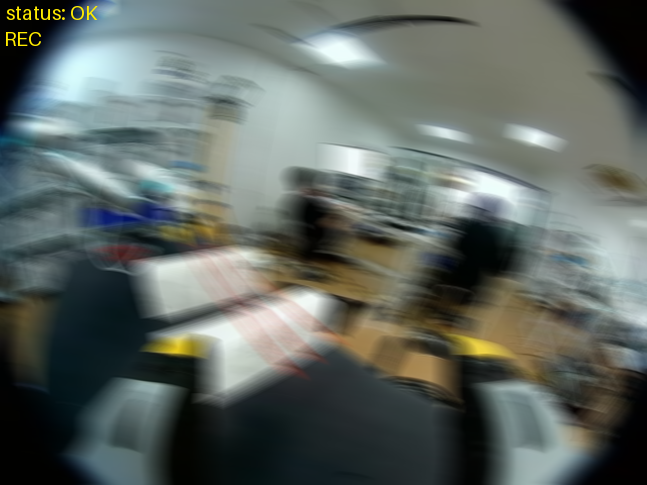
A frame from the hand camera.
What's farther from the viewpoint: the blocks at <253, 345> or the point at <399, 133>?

the point at <399, 133>

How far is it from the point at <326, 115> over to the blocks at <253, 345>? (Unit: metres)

3.69 m

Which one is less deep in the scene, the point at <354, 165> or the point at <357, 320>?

the point at <357, 320>

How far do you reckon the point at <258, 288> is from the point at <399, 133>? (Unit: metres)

5.77 m

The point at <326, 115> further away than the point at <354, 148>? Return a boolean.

true

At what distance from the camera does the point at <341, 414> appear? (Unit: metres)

0.25 m

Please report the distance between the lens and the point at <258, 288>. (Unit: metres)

0.51 m

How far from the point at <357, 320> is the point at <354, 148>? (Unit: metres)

1.89 m

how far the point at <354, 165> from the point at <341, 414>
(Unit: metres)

2.52 m

